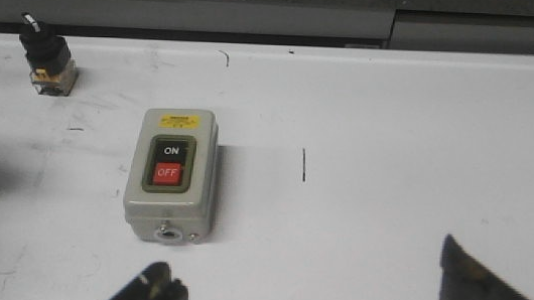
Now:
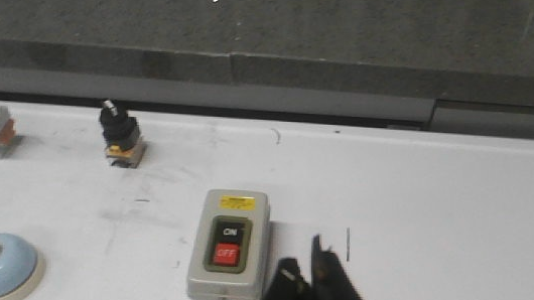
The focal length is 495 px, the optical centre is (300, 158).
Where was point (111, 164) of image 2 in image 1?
[39, 92]
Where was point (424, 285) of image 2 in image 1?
[386, 202]
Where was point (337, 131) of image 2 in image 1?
[290, 51]
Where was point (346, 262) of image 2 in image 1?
[301, 182]
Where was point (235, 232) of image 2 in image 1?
[177, 151]
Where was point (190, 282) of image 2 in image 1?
[128, 205]
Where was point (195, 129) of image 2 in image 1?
[135, 53]
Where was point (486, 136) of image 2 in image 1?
[449, 52]
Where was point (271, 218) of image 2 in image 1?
[220, 141]
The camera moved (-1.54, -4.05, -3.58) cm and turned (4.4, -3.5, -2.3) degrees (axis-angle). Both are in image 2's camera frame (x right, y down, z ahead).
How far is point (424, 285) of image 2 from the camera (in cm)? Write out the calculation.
Same point in image 1: (386, 202)
Lens distortion: small
Without the rotation = (386, 202) rotated by (-4.4, 3.5, 2.3) degrees = (416, 246)
Shift in y = 246 − 285 = -39 px
Pixels from centre = 246 − 158 = 88 px
Depth = (focal length × move down − pixels from centre × move ahead) / shift = (495 × (-4.05) − 88 × (-3.58)) / (-39) = (-2004.75 − (-315.04)) / (-39) = -1689.71 / (-39) = 43.3 cm
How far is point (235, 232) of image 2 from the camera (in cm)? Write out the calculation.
Same point in image 1: (177, 151)
Lens distortion: small
Without the rotation = (177, 151) rotated by (-4.4, 3.5, 2.3) degrees = (208, 185)
Shift in y = 185 − 232 = -47 px
Pixels from centre = 185 − 158 = 27 px
Depth = (focal length × move down − pixels from centre × move ahead) / shift = (495 × (-4.05) − 27 × (-3.58)) / (-47) = (-2004.75 − (-96.66)) / (-47) = -1908.09 / (-47) = 40.6 cm
